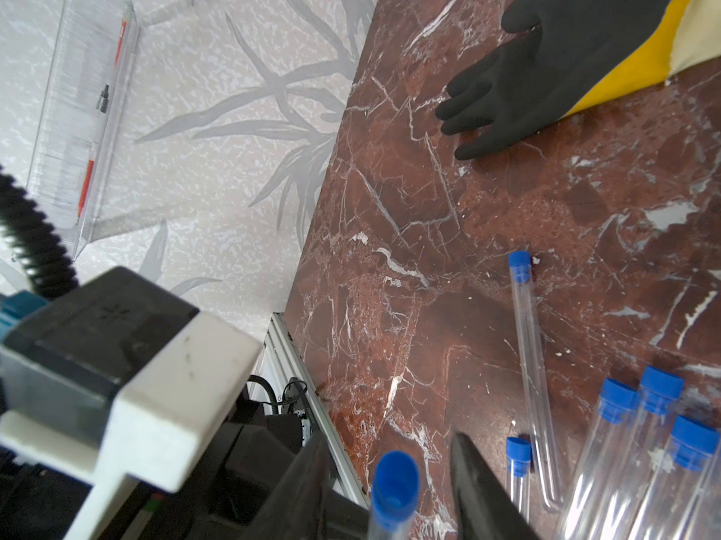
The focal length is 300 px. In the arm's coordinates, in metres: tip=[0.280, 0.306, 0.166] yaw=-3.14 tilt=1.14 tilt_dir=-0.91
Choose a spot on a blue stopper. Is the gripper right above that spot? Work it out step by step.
Blue stopper: pixel (397, 477)
Where the gripper would land: (401, 443)
Offset right in the image: about -0.001 m
Offset up in the image: about -0.009 m
Image right, in the arm's axes = (cos(yaw), sin(yaw)) = (cos(-3.14), sin(-3.14)) = (-1.000, -0.002)
Image up, in the arm's axes = (-sin(yaw), cos(yaw)) = (0.002, -1.000)
Move = offset right * image right + offset up * image up = -0.001 * (-1.000, -0.002) + (-0.009) * (0.002, -1.000) = (0.001, 0.009) m
Goal = tip + move = (0.280, 0.306) + (0.001, 0.009) = (0.281, 0.315) m
Distance to move = sqrt(0.001^2 + 0.009^2) = 0.009 m
Lined up (within 0.02 m)? 0.009 < 0.02, so yes
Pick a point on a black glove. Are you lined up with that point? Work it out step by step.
Black glove: pixel (523, 87)
Where the gripper would land: (401, 443)
Offset right in the image: about 0.002 m
Offset up in the image: about 0.229 m
Image right, in the arm's axes = (cos(yaw), sin(yaw)) = (cos(-3.14), sin(-3.14)) = (-1.000, -0.002)
Image up, in the arm's axes = (-sin(yaw), cos(yaw)) = (0.002, -1.000)
Move = offset right * image right + offset up * image up = 0.002 * (-1.000, -0.002) + 0.229 * (0.002, -1.000) = (-0.002, -0.229) m
Goal = tip + move = (0.280, 0.306) + (-0.002, -0.229) = (0.278, 0.077) m
Distance to move = sqrt((-0.002)^2 + (-0.229)^2) = 0.229 m
Lined up (within 0.02 m)? 0.229 >= 0.02, so no
